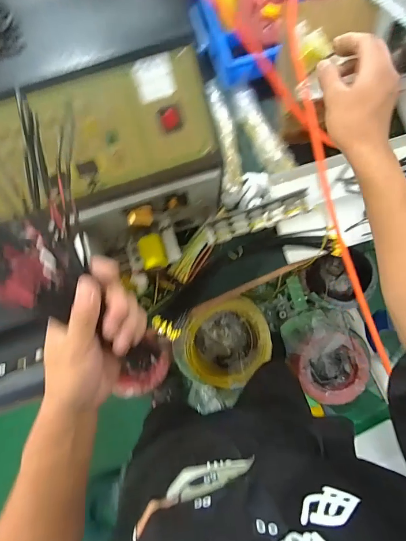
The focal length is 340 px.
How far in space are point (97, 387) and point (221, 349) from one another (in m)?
1.037

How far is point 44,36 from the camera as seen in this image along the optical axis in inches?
16.09

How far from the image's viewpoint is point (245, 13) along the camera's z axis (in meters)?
0.717

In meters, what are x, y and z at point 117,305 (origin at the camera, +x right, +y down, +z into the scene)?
(-0.077, 0.032, 0.312)

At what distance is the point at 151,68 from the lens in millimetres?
401

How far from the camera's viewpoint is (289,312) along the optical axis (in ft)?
4.691

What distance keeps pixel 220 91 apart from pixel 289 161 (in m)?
0.218

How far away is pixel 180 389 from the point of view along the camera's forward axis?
4.604 ft

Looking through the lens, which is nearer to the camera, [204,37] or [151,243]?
[151,243]

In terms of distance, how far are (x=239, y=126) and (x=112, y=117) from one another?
39.9cm

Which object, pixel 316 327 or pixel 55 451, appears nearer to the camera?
pixel 55 451

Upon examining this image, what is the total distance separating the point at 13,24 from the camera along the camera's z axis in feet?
1.306

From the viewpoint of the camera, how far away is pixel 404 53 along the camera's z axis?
2.266ft

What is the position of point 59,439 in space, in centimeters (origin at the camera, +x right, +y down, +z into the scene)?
(-13.6, 16.0, 32.5)

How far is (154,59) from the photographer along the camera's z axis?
0.398m

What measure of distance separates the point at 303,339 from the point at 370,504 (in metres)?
1.079

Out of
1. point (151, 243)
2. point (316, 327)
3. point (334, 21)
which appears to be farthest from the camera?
point (316, 327)

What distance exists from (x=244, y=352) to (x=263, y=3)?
105.5 centimetres

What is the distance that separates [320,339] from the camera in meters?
1.271

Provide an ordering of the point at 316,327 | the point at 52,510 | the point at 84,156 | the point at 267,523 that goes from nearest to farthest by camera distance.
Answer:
the point at 267,523 → the point at 52,510 → the point at 84,156 → the point at 316,327

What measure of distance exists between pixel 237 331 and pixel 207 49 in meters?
0.937

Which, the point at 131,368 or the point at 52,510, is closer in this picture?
the point at 52,510

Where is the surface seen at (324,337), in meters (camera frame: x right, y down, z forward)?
(0.445, 0.246, 1.259)
